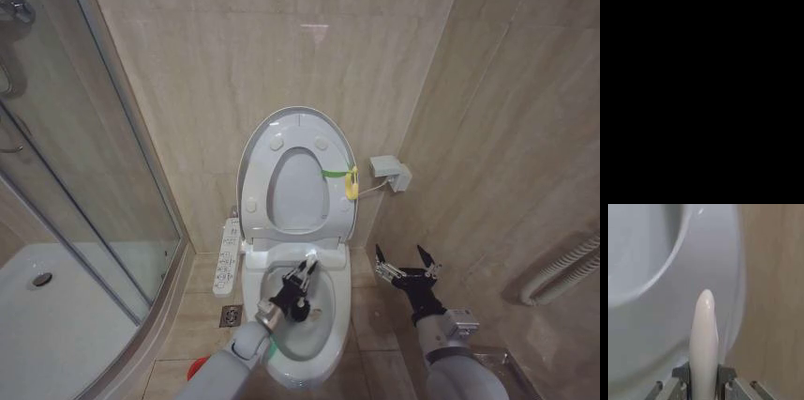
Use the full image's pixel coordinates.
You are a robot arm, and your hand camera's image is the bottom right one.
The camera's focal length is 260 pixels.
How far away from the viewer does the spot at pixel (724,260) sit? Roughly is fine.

About 32 centimetres.

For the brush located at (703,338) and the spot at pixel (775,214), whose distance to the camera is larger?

The spot at pixel (775,214).

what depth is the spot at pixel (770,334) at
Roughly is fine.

About 69 centimetres.

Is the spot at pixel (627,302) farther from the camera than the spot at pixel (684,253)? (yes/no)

No.

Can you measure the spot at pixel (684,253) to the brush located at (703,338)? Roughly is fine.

About 12 centimetres.

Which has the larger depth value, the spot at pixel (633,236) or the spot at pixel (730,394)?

The spot at pixel (633,236).

